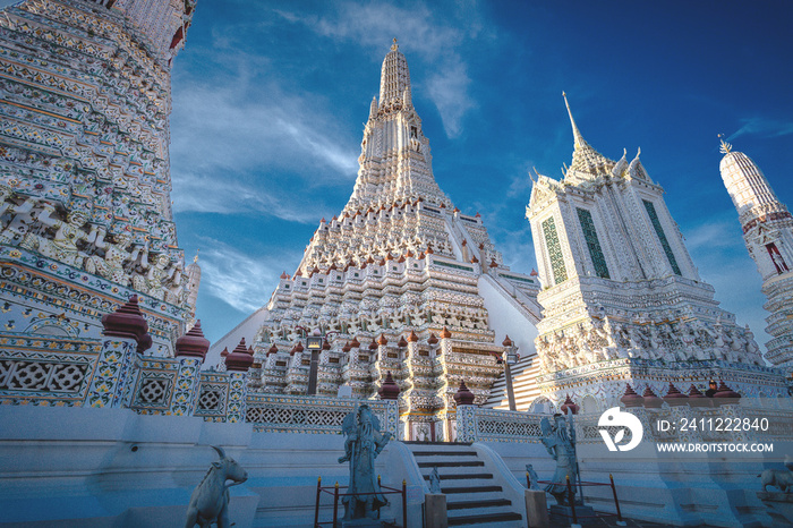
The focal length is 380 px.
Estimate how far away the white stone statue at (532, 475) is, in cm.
580.9
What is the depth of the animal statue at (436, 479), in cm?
506.2
